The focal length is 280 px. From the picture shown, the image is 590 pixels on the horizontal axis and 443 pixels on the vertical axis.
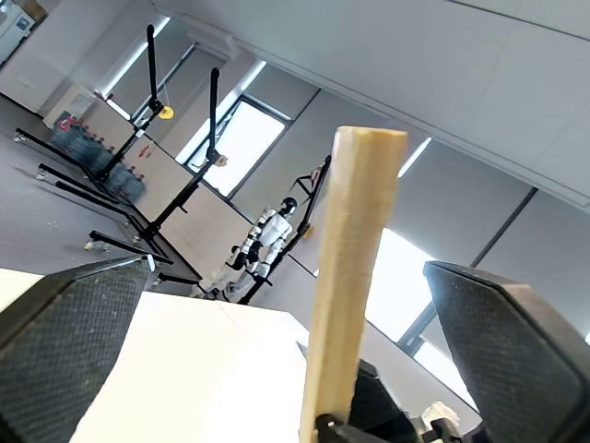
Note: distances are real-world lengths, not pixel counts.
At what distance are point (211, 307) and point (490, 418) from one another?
0.79 meters

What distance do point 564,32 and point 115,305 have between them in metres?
2.08

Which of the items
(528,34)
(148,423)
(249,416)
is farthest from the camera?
(528,34)

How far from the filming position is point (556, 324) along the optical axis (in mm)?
55

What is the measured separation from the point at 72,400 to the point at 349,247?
8.9 centimetres

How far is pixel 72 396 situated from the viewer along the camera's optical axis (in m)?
0.06

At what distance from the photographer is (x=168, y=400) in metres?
0.40

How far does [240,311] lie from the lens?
36.43 inches

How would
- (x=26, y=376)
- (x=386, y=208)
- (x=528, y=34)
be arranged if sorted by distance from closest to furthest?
(x=26, y=376), (x=386, y=208), (x=528, y=34)

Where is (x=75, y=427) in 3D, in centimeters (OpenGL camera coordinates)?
(-4.9, -4.2, -6.2)

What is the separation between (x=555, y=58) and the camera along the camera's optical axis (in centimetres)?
141.4

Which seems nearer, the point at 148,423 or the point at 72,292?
the point at 72,292

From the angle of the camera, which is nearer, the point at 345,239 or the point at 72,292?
the point at 72,292

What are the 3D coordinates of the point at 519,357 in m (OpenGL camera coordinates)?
(0.046, -0.024, -0.057)

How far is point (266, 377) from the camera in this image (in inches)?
26.55

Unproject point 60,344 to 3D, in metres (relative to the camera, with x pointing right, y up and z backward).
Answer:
(-0.049, -0.021, -0.058)

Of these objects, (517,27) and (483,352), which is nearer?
(483,352)

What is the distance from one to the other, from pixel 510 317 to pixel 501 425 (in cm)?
2.4

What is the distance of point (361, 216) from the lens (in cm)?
10.1

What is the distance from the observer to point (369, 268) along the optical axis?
10.9cm

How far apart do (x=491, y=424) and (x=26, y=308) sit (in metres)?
0.10

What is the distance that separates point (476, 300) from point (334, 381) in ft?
0.26

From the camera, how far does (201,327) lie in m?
0.66
